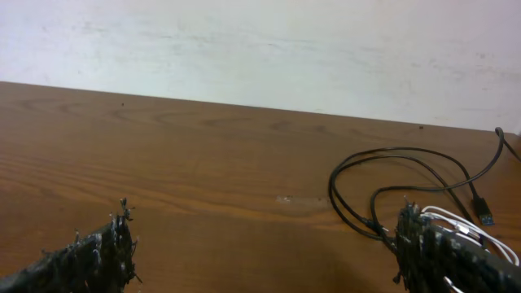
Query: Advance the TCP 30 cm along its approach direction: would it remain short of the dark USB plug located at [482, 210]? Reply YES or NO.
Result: NO.
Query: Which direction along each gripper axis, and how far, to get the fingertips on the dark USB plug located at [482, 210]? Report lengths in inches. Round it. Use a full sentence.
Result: In gripper coordinates, the offset from the fingertips to the dark USB plug located at [482, 210] is 12 in right, 6 in down and 8 in forward.
